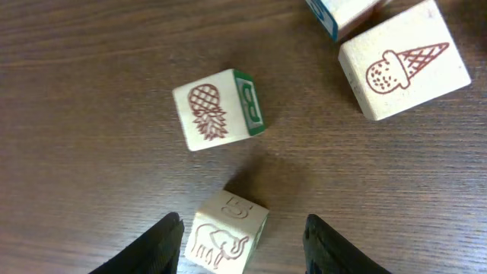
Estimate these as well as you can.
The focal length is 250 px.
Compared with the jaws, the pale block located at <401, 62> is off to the right.
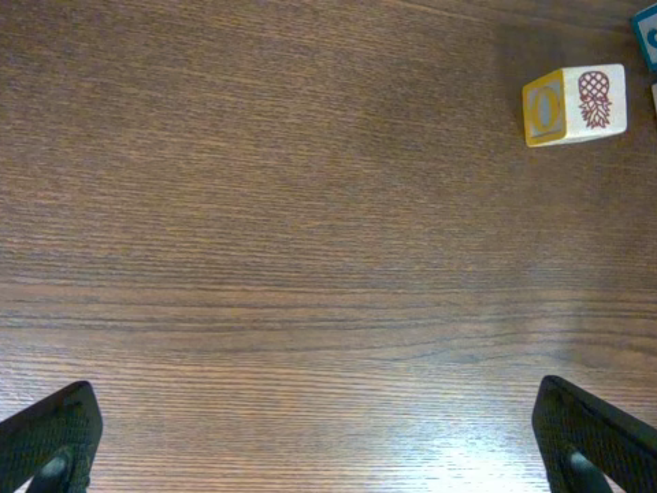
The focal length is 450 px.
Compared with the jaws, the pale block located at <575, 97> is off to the right.
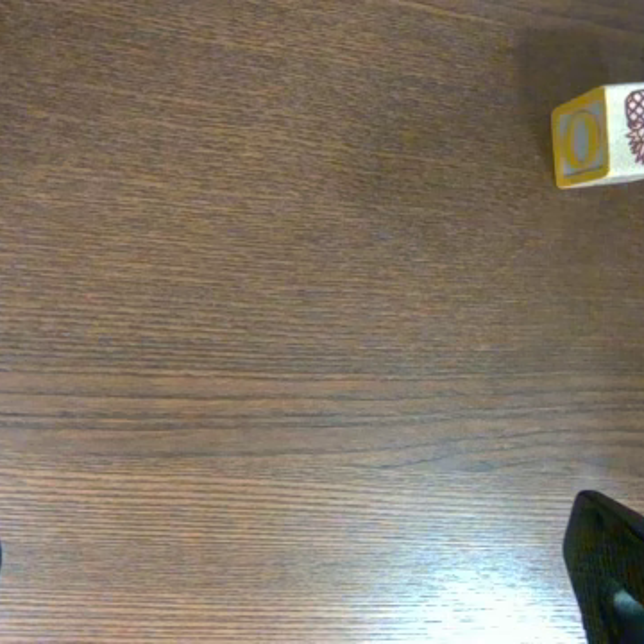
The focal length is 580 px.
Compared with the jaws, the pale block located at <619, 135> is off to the right.
